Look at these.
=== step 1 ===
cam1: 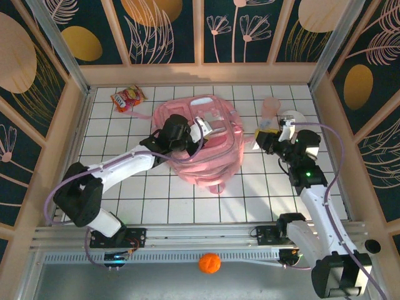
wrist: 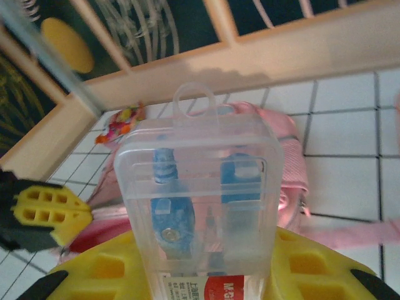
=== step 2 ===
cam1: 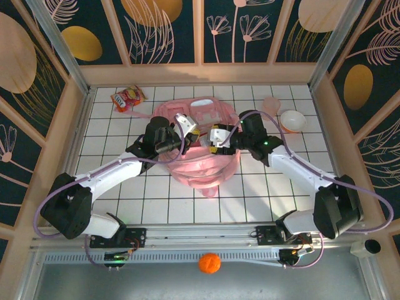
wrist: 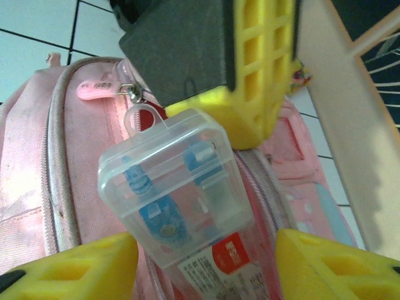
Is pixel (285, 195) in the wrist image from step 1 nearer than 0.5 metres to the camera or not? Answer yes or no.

yes

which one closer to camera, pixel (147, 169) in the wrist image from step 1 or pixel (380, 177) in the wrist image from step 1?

pixel (147, 169) in the wrist image from step 1

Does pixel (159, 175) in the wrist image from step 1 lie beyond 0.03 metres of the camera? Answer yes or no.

yes

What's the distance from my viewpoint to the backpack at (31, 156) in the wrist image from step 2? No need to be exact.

Close to 0.14 metres.

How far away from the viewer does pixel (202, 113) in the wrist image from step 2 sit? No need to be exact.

0.08 metres from the camera.

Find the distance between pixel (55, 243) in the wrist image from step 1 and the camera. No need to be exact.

It's roughly 0.23 metres from the lens.

